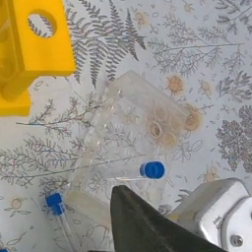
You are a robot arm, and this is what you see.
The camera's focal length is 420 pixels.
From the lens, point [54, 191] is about 35.8 cm away.
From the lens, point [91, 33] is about 43.0 cm away.
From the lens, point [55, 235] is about 34.7 cm away.
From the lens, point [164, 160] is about 44.0 cm away.
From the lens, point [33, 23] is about 39.3 cm away.
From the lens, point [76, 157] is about 37.9 cm away.
